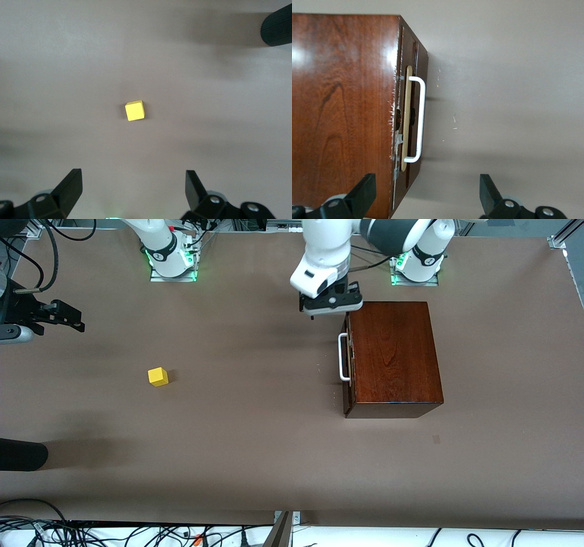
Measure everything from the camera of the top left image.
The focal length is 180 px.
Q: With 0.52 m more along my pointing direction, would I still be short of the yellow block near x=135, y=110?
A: No
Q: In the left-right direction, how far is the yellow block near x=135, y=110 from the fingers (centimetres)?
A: left: 2.1
